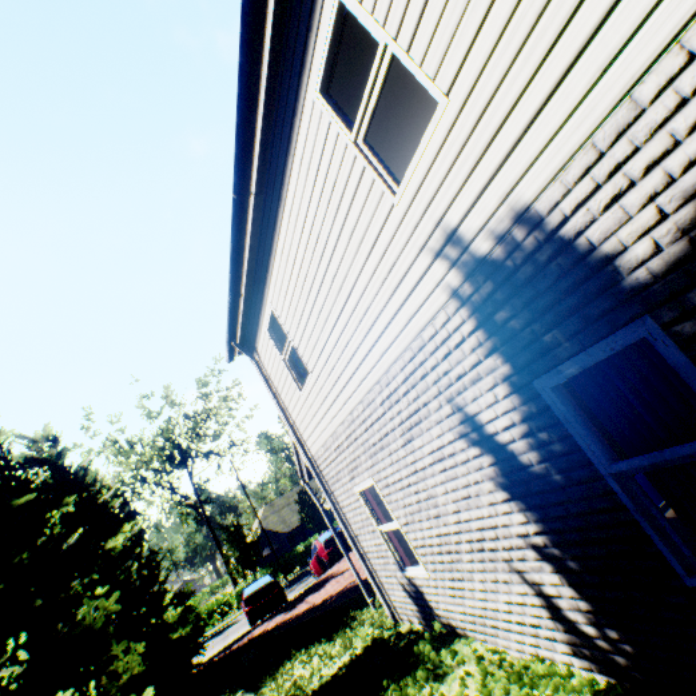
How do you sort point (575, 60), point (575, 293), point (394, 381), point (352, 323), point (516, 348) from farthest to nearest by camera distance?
point (352, 323) > point (394, 381) > point (516, 348) > point (575, 293) > point (575, 60)

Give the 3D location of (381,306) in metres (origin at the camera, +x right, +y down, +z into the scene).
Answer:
(0.36, -0.47, 4.77)

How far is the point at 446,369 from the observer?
4239 millimetres

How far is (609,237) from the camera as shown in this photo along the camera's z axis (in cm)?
254

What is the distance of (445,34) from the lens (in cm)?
287

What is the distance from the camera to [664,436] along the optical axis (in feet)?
10.1

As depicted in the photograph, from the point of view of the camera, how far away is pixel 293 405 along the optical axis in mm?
8943

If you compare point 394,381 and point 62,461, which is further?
point 62,461

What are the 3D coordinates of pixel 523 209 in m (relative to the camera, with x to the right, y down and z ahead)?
(1.16, -0.93, 2.91)

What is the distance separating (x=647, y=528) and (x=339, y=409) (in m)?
4.39

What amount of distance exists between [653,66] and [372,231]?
8.55ft

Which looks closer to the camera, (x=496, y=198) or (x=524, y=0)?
(x=524, y=0)

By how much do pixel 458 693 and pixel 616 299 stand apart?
4.79 meters

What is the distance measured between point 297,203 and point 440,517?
4.38 metres

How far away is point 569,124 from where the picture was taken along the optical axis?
2.47m

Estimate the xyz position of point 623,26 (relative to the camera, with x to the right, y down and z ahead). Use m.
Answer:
(1.32, -1.56, 2.10)

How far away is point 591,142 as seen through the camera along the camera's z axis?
95.3 inches

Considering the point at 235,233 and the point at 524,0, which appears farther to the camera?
the point at 235,233

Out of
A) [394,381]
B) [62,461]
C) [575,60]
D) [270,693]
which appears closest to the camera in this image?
[575,60]

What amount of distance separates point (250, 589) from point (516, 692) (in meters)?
18.3

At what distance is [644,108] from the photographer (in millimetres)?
2170

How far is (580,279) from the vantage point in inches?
110

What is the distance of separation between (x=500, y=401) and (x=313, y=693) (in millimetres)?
7919
